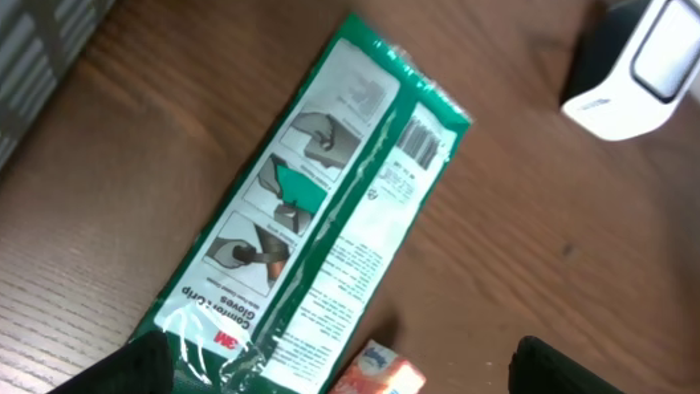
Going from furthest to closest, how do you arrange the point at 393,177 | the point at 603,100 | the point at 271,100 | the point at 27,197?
the point at 603,100 → the point at 393,177 → the point at 271,100 → the point at 27,197

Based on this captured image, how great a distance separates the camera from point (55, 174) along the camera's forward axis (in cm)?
25.7

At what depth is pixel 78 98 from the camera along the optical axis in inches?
10.37

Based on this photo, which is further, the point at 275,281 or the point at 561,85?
the point at 561,85

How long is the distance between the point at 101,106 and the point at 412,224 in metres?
0.242

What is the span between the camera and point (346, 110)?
324 millimetres

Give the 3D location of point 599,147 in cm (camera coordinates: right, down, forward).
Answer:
(26.9, -5.3, 46.5)

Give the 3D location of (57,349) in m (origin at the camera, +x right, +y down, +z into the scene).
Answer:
(-0.177, 0.092, 0.253)

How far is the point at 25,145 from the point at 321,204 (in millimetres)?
187

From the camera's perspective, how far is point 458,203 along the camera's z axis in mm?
383

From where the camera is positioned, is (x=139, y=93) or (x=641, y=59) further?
(x=641, y=59)

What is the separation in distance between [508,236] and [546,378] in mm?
346

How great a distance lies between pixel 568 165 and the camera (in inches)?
17.47

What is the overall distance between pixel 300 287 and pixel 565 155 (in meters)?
0.309

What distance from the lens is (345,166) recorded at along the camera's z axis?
0.323m

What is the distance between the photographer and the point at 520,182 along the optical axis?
0.415m

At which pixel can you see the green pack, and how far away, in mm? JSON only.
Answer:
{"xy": [316, 247], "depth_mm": 312}

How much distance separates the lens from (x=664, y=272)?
50.7 cm
